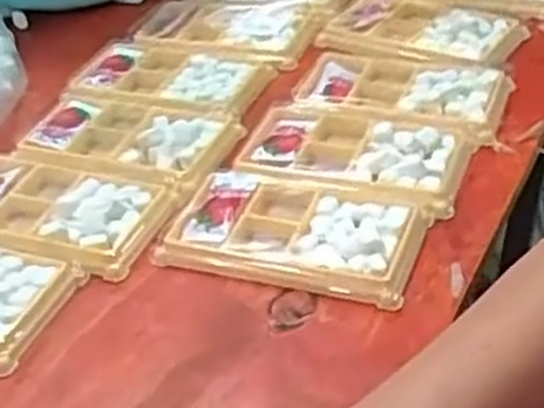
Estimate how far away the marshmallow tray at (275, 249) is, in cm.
46.3
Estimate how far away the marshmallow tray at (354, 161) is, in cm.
51.0
